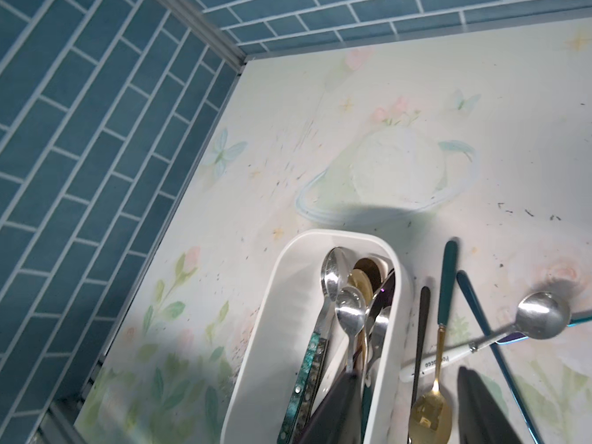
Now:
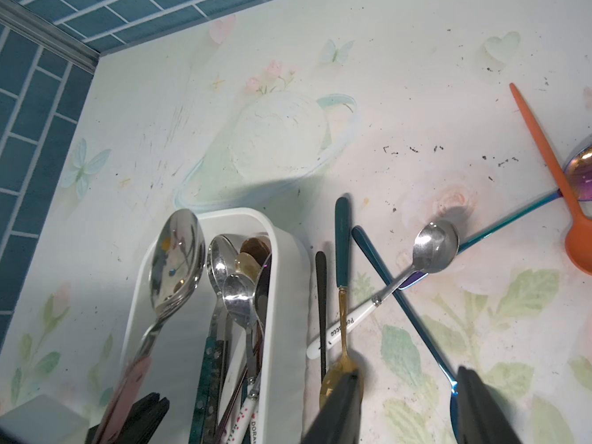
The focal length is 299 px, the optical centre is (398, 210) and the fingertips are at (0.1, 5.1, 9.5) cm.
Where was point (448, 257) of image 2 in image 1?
[556, 330]
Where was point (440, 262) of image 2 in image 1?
[548, 332]
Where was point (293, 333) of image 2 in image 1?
[396, 356]
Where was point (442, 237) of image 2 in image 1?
[552, 308]
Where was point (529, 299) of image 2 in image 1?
out of view
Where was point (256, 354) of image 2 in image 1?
[354, 360]
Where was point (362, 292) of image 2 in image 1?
[458, 333]
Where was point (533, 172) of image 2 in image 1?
out of view
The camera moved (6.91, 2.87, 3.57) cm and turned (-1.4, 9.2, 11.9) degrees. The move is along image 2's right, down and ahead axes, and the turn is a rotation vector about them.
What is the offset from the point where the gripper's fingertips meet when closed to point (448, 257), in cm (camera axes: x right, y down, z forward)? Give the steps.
Match in image 1: (556, 330)
Lens distortion: small
With the camera's turn undone = (556, 330) rotated by (1.4, -9.2, -11.9) degrees = (517, 286)
Parallax in x = 517 - 448 = 69 px
Pixels from centre = 517 - 398 = 119 px
Depth = (focal length * move right - pixels from centre * move ahead) / parallax = (299 * 6.91 - 119 * 3.57) / 69 = (2066.09 - 424.83) / 69 = 1641.26 / 69 = 23.8 cm
Right of the camera: about 4.0 cm
Down from the camera: about 3.5 cm
Offset = (right, down, depth) - fingertips = (4.0, 3.5, 23.8) - (0.1, 5.1, 9.5) = (3.9, -1.6, 14.3) cm
Would the fingertips close on that exact spot? no
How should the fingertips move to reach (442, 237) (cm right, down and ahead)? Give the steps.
Match in image 1: (552, 308)
Lens distortion: small
With the camera's turn undone = (552, 308) rotated by (1.4, -9.2, -11.9) degrees = (509, 267)
Parallax in x = 509 - 442 = 67 px
Pixels from centre = 509 - 398 = 111 px
Depth = (focal length * move right - pixels from centre * move ahead) / parallax = (299 * 6.91 - 111 * 3.57) / 67 = (2066.09 - 396.27) / 67 = 1669.82 / 67 = 24.9 cm
Right of the camera: about 3.6 cm
Down from the camera: about 2.1 cm
Offset = (right, down, depth) - fingertips = (3.6, 2.1, 24.9) - (0.1, 5.1, 9.5) = (3.5, -3.0, 15.4) cm
Would the fingertips close on that exact spot? no
